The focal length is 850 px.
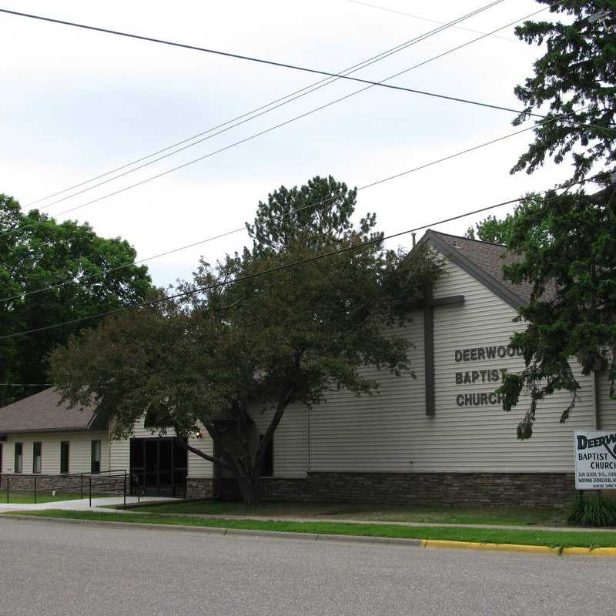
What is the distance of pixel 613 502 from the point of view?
18.6 metres

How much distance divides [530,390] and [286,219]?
30336mm

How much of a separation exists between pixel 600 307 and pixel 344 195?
33.5m

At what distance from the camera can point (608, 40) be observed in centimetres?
1867

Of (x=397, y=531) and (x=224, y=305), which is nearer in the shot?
(x=397, y=531)

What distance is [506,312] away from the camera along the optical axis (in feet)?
80.6

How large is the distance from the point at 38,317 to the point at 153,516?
118 ft

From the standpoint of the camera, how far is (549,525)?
62.0 feet

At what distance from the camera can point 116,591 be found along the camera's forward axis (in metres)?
10.6

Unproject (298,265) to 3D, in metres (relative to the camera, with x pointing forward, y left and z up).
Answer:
(24.83, 0.28, 1.24)

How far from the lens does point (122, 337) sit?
24.0 meters

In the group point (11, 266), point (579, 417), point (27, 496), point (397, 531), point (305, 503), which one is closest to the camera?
point (397, 531)

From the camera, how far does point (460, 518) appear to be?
2097 centimetres

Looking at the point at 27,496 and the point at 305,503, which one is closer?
the point at 305,503

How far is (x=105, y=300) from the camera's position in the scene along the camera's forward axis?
58062 millimetres

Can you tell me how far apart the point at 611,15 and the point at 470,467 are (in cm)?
1274

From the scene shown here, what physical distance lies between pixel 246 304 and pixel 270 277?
42.2 inches

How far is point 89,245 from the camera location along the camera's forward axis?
5900 cm

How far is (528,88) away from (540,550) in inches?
414

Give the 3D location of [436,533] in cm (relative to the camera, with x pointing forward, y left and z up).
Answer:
(1708, -257, -452)

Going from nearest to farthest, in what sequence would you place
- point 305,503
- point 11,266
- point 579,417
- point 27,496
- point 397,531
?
point 397,531 < point 579,417 < point 305,503 < point 27,496 < point 11,266

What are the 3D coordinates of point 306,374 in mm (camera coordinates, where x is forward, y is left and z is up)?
(24922, 34, -1946)

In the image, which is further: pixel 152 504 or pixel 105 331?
pixel 152 504
